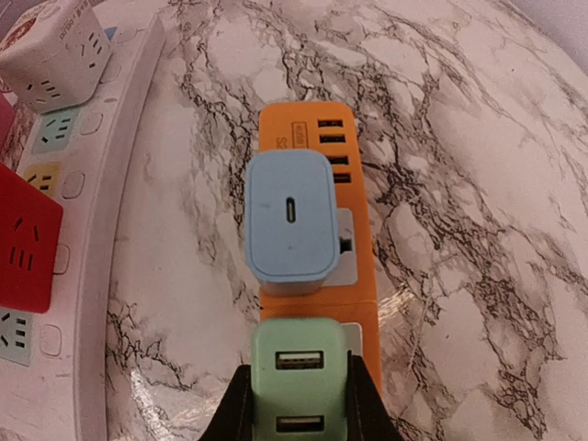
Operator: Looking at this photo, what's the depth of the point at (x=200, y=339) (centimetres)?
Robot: 15.0
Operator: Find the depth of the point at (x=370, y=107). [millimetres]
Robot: 196
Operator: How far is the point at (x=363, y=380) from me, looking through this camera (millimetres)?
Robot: 79
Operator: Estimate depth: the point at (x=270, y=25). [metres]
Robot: 0.228
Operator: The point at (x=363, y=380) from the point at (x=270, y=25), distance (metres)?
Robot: 0.255
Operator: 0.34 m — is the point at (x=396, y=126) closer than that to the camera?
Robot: Yes.
